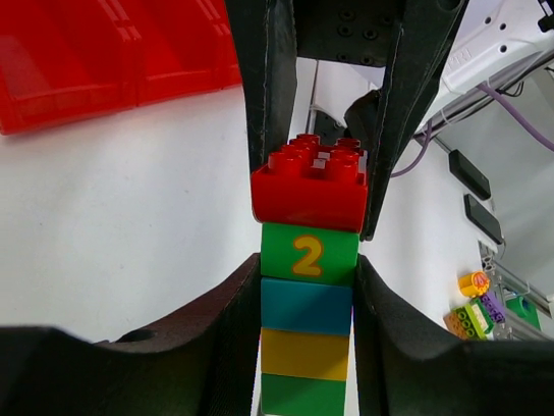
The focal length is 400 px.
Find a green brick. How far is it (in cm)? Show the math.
Pixel: (288, 396)
Edges: (261, 393), (344, 402)
Size in the image = sqrt((344 - 261)^2 + (402 - 393)^2) = 83 px
True size: about 3.2 cm
Depth = focal length * true size / size in the image = 400 * 3.2 / 83 = 15.4 cm
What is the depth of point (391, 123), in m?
0.12
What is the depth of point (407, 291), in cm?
65.2
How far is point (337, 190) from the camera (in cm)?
11.2
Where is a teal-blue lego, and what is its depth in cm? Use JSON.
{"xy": [292, 306], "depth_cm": 13.4}
